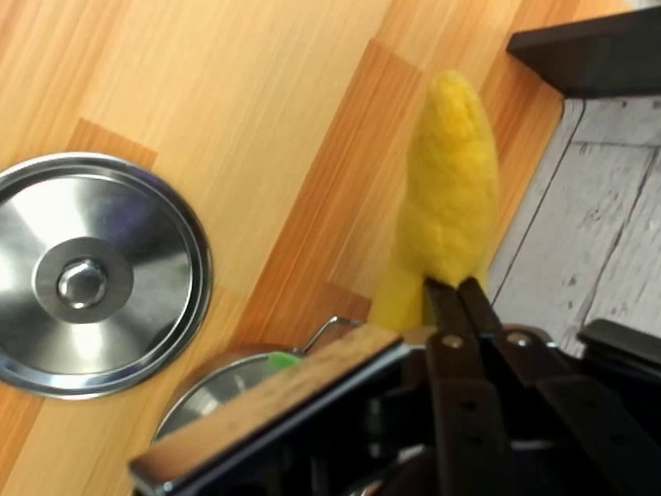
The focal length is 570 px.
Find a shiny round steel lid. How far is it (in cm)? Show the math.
Location: (74, 264)
Opposite edges: (74, 153), (74, 397)
Apparent span = 397 - 153 = 244 px
True span ≈ 10.5 cm
Distance from the camera = focal length × true span / apparent span = 570 × 10.5 / 244 = 24.5 cm
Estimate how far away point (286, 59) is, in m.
0.26
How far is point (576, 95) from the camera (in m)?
0.30
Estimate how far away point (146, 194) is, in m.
0.24
